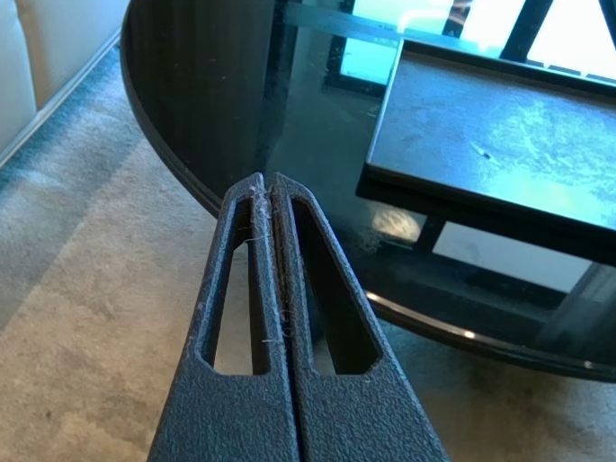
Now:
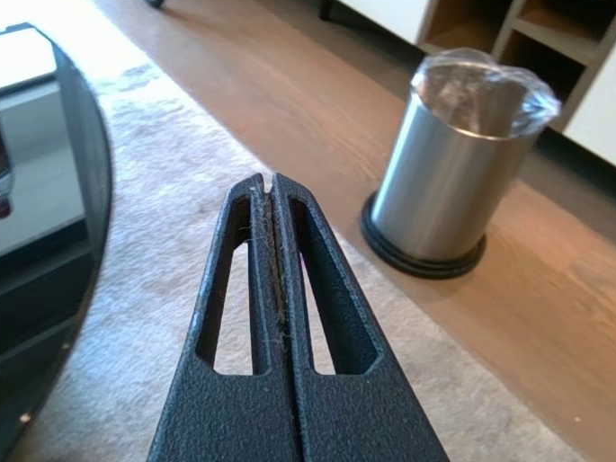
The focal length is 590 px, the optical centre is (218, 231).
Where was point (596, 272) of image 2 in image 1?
out of view
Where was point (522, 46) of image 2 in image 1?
out of view
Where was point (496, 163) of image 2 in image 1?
out of view
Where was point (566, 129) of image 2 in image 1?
out of view
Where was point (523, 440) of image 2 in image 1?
out of view
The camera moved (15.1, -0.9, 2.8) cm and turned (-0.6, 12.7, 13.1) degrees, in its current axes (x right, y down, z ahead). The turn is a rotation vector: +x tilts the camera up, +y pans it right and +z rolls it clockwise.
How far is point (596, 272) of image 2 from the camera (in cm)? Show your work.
Match in image 1: out of view, so can't triangulate
Depth by eye ≈ 105.3 cm
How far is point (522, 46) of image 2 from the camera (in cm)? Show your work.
Match in image 1: out of view, so can't triangulate
Depth by eye ≈ 121.9 cm
